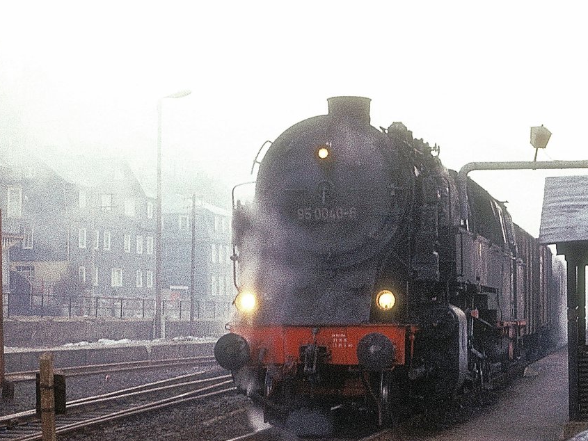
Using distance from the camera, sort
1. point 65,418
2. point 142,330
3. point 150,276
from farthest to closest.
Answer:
point 150,276, point 142,330, point 65,418

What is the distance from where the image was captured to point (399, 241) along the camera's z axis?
44.5 feet

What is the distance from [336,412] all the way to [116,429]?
2.90 metres

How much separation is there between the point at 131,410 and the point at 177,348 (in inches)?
898

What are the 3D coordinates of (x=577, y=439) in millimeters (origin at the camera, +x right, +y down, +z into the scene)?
(3312, 2561, 13047)

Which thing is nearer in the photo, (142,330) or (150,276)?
(142,330)

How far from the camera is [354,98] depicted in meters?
14.1

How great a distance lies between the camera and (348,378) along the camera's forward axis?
1311cm

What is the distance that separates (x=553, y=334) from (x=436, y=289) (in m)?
21.9

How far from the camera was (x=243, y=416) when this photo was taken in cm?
1628

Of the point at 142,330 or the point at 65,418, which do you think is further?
the point at 142,330

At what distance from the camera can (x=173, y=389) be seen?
2124 cm

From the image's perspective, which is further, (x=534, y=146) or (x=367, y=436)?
(x=534, y=146)

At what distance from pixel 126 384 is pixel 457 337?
11826 millimetres

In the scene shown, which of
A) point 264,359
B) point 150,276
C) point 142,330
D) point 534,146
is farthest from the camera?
point 150,276

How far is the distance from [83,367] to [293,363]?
1588 cm

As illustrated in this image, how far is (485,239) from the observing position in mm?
17208

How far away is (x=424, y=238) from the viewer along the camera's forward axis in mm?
13488

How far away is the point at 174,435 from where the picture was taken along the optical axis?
14.1 m

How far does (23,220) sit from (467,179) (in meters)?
49.0

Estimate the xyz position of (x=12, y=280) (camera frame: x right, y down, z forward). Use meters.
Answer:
(-14.76, 3.16, 58.93)

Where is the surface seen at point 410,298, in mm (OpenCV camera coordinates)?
(1416, 947, 13530)

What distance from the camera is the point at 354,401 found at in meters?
13.6
